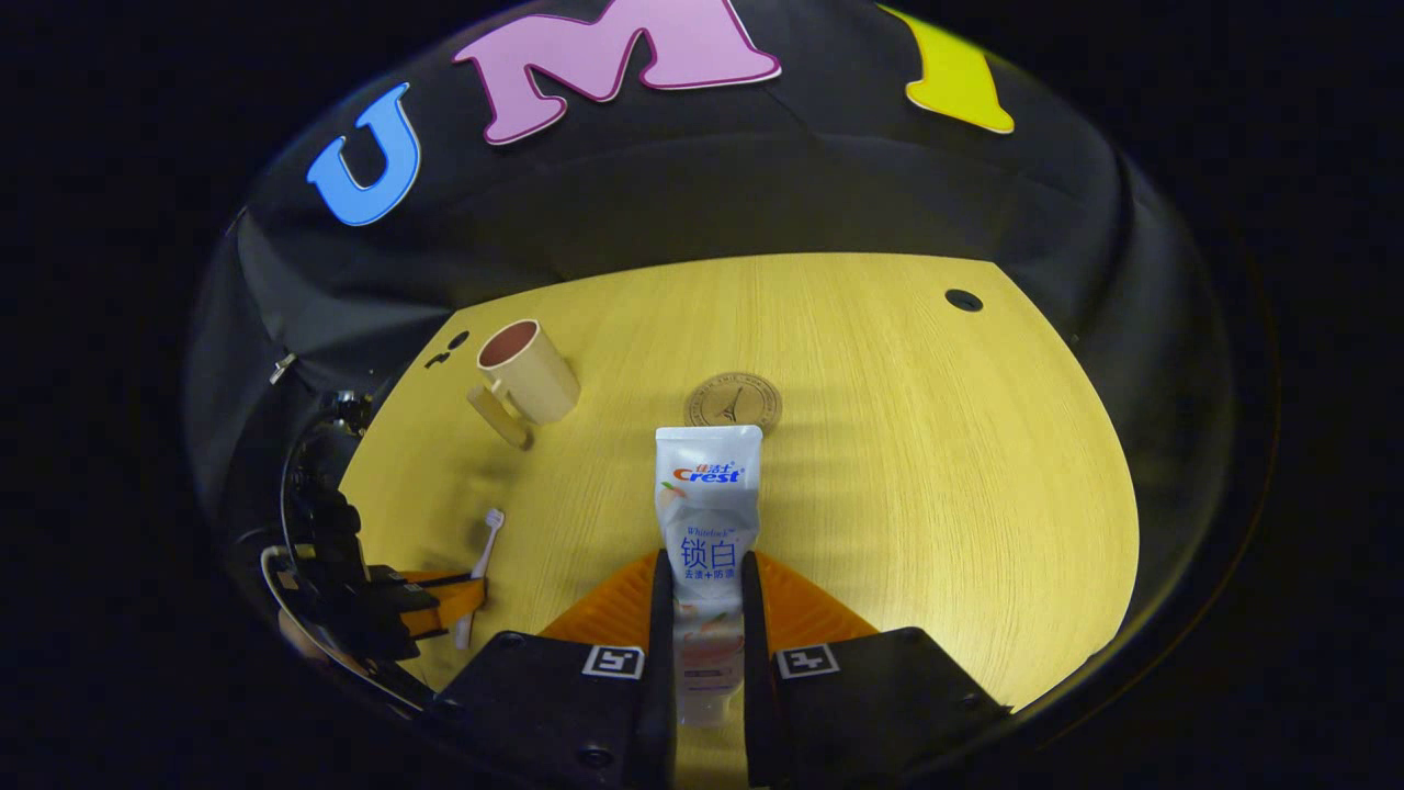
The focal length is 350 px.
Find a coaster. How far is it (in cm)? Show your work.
Position in the image: (733, 402)
Edges: (689, 396), (781, 404)
Apparent size = √((781 - 689)² + (404 - 396)²) = 92 px
Actual size ≈ 9.6 cm
Depth = focal length · actual size / apparent size = 350 · 9.6 / 92 = 36.5 cm
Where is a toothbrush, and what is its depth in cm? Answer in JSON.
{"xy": [495, 520], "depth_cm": 29.0}
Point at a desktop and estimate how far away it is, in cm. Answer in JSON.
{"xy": [932, 461], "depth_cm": 26.1}
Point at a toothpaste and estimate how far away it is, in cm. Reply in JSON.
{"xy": [709, 505], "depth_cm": 13.8}
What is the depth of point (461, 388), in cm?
45.7
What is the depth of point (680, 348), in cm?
43.2
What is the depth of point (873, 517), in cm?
24.4
